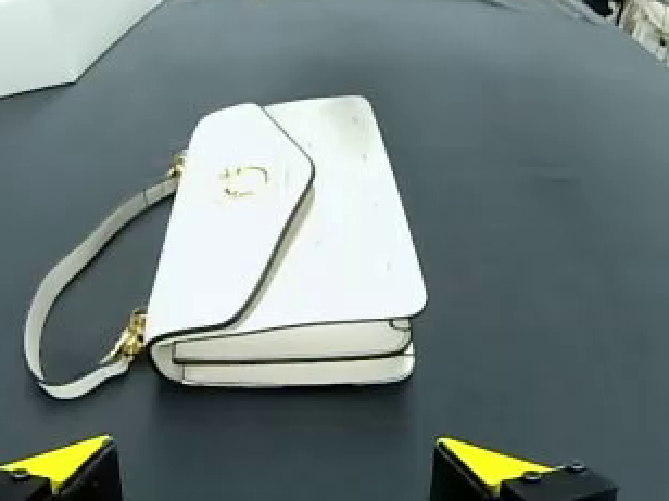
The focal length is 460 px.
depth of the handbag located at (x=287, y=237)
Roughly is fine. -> approximately 242 mm
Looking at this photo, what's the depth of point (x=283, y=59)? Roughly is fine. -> approximately 540 mm
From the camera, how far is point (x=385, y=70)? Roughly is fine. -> approximately 519 mm
